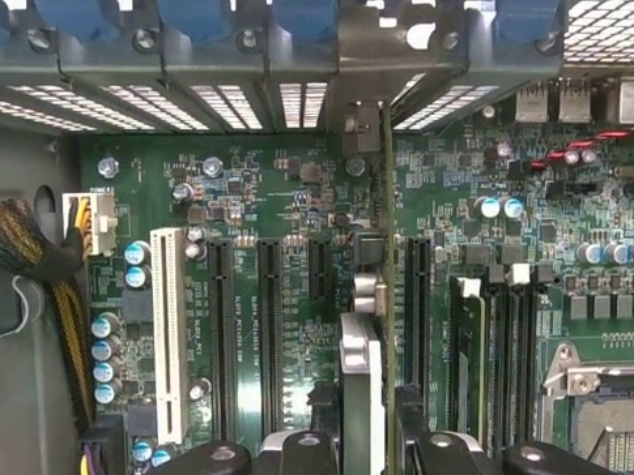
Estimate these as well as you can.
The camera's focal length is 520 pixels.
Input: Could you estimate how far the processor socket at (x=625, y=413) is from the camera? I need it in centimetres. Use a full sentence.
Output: The camera is separated from the processor socket at (x=625, y=413) by 22.5 cm.
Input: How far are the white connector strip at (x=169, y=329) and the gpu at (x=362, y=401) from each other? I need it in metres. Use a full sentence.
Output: The white connector strip at (x=169, y=329) and the gpu at (x=362, y=401) are 0.098 m apart.
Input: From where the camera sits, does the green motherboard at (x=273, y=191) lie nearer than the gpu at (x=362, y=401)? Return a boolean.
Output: false
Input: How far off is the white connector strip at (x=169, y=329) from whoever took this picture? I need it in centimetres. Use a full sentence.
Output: Relative to the camera, the white connector strip at (x=169, y=329) sits at a depth of 20.5 cm.
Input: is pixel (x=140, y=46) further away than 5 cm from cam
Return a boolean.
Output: true
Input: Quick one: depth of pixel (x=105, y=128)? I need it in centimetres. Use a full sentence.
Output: The distance from the camera to pixel (x=105, y=128) is 19.0 cm.
